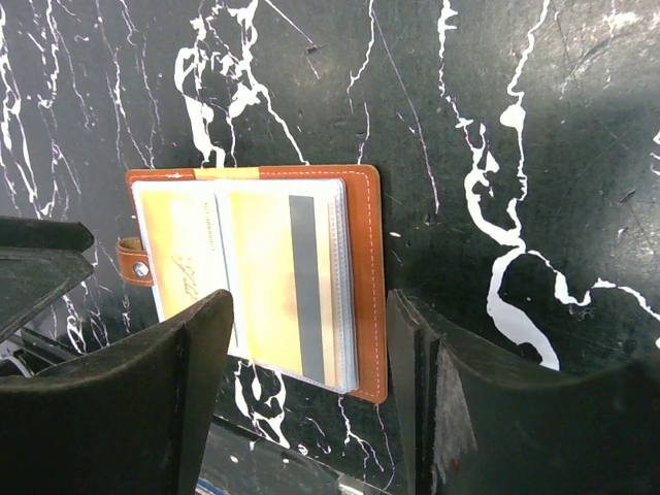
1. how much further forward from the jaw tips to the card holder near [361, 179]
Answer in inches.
The along-axis distance from the fingertips to the card holder near [361, 179] works out to 1.4 in.
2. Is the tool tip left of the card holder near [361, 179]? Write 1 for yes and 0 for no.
1
